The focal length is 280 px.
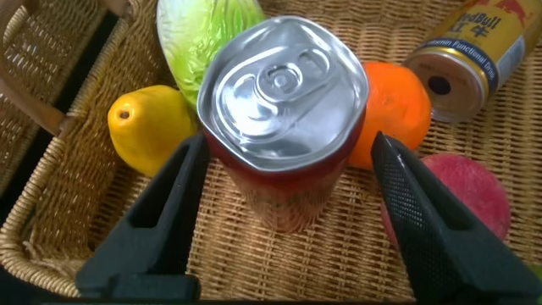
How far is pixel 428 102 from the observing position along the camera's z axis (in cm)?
17.0

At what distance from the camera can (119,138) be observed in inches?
7.03

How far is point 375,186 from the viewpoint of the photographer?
0.728ft

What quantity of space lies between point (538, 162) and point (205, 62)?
268 mm

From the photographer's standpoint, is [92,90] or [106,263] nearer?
[106,263]

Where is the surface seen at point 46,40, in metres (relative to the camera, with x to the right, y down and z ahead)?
(-0.219, -0.113, 0.267)

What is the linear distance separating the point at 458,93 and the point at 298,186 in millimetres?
172

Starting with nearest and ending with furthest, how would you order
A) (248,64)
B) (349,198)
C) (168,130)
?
(248,64) < (168,130) < (349,198)

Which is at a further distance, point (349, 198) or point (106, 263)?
point (349, 198)

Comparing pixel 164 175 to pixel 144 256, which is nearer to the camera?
pixel 144 256

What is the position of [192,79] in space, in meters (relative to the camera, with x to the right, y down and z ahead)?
(-0.055, -0.054, 0.196)

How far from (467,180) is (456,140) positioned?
8.5cm

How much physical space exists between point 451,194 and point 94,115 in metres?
0.231

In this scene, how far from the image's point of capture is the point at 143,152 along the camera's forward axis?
187 millimetres

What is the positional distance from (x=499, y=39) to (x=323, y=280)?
20.5 centimetres

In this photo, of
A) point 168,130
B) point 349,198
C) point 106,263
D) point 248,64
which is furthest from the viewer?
point 349,198

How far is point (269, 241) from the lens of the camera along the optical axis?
0.215 metres

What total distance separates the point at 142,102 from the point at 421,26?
0.255 metres

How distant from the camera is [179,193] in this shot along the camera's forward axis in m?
0.089

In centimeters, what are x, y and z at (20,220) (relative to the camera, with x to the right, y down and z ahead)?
(-16.0, 4.2, 17.5)

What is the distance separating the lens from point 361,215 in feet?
0.709

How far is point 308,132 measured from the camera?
80 millimetres

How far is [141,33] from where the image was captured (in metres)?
0.242
